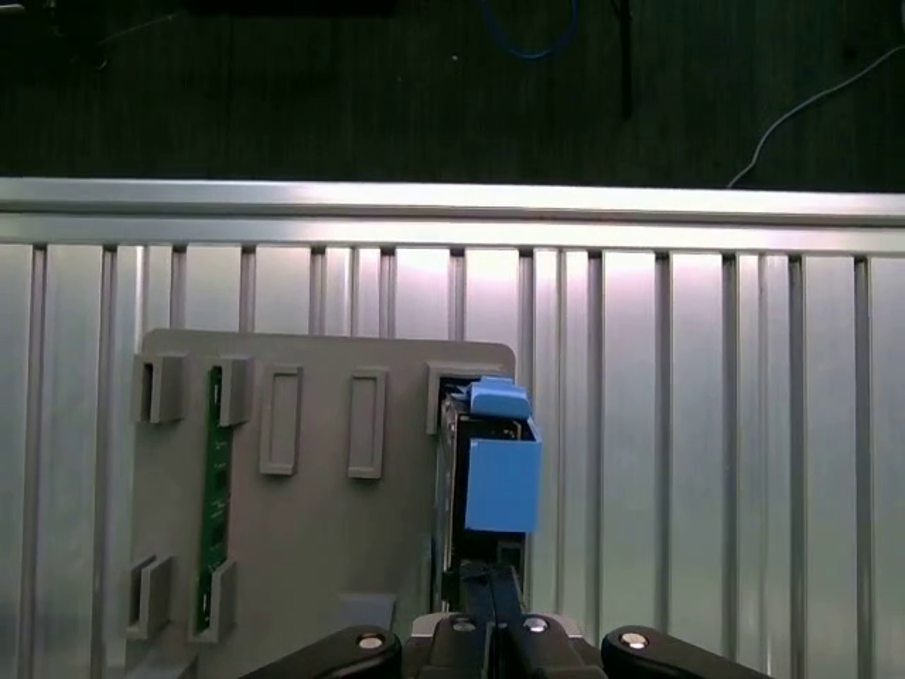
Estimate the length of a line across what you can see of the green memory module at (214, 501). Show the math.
True size ≈ 13.6 cm
Endpoints: (207, 630), (223, 369)
Size in pixels = sqrt((223 - 207)^2 + (630 - 369)^2) = 261 px
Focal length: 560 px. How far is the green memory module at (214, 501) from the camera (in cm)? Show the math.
Distance from the camera = focal length * true size / size in pixels = 560 * 13.6 / 261 = 29.2 cm
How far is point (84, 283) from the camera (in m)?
0.312
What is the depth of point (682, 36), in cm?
117.1
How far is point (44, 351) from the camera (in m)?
0.310
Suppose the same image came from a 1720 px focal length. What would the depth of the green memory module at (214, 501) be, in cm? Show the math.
Distance from the camera = focal length * true size / size in pixels = 1720 * 13.6 / 261 = 89.6 cm
